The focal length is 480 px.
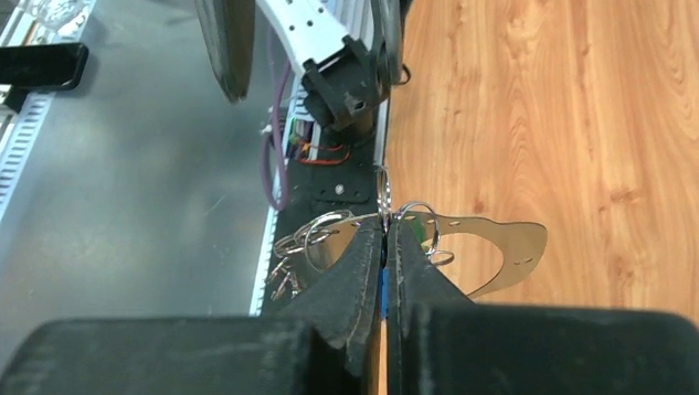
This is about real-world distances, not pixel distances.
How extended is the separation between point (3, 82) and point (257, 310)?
49.6 cm

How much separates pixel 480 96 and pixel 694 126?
0.263 m

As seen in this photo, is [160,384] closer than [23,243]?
Yes

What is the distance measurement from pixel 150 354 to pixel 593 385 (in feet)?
0.098

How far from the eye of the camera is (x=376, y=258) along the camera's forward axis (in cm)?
10.8

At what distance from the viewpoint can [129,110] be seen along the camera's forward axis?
655mm

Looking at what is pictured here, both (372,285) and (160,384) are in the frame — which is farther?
(372,285)

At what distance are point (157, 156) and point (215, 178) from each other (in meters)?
0.089

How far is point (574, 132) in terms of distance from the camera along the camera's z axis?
1.850 ft

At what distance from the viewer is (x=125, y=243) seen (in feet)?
1.916

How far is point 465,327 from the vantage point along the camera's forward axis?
33 mm

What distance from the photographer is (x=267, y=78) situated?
2.122 ft

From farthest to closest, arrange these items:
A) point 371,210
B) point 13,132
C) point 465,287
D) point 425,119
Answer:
point 13,132, point 425,119, point 371,210, point 465,287

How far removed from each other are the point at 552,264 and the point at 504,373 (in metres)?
0.529

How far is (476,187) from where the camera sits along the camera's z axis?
21.84 inches

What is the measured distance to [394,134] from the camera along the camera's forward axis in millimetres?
594

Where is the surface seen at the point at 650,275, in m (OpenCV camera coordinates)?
(0.328, 0.085, 0.493)

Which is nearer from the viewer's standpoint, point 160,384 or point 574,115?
point 160,384

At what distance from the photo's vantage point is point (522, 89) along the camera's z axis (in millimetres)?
595

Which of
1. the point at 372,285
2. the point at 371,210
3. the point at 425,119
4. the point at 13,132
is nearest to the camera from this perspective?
the point at 372,285

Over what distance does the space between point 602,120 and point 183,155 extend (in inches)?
20.89

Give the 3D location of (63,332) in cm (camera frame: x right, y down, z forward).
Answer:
(-2.1, 1.0, 3.6)

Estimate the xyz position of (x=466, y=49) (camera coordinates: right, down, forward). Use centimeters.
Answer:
(16.1, -20.3, 62.9)
